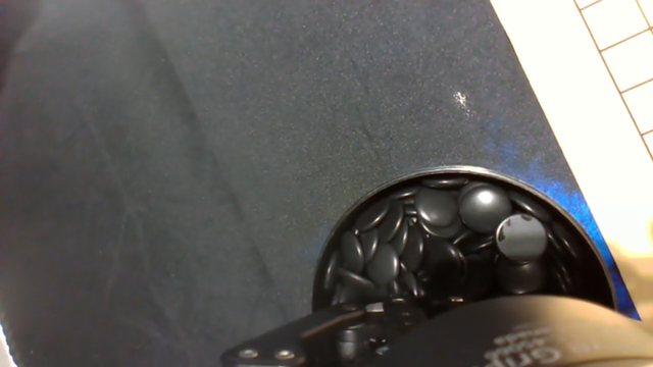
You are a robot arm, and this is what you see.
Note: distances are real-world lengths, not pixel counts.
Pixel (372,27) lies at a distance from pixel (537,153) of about 11.1 centimeters.
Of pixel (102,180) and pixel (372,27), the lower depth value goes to pixel (372,27).
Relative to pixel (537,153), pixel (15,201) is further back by 8.9 centimeters.
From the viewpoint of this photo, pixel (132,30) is 29.6 centimeters away.
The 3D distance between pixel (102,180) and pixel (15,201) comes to 7.5 centimeters.
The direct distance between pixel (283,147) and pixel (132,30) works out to 12.7 centimeters.
